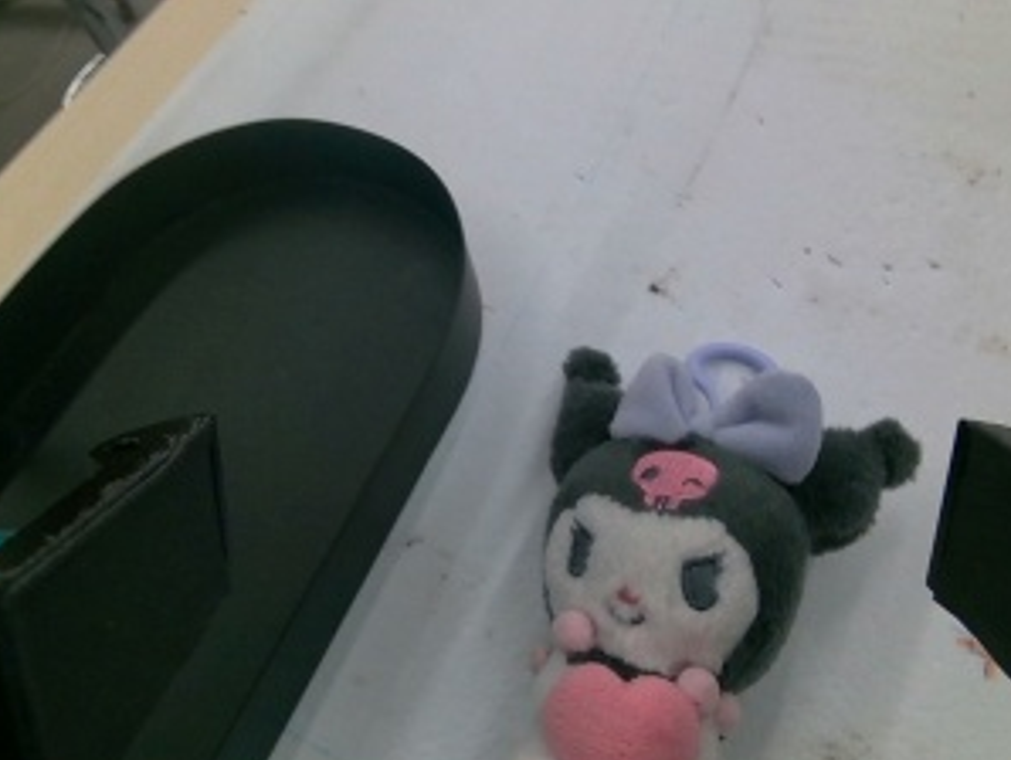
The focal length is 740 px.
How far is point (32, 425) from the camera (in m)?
0.256
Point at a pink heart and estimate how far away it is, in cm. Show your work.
Location: (622, 724)
Opposite edges: (547, 737), (697, 737)
Apparent span = 697 - 547 = 150 px
Physical span ≈ 2.9 cm
Depth = focal length · physical span / apparent span = 740 · 2.9 / 150 = 14.3 cm
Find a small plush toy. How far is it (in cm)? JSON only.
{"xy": [714, 490], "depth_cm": 15.8}
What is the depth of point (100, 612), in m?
0.064
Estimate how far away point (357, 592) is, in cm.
21.1
